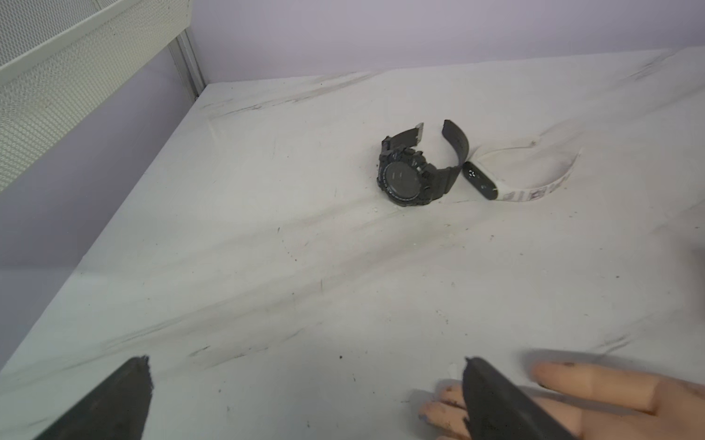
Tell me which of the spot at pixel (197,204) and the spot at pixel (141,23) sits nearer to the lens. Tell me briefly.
The spot at pixel (141,23), it seems.
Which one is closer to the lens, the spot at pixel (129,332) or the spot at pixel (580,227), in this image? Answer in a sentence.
That would be the spot at pixel (129,332).
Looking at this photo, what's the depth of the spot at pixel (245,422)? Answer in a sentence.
It's roughly 206 mm from the lens.
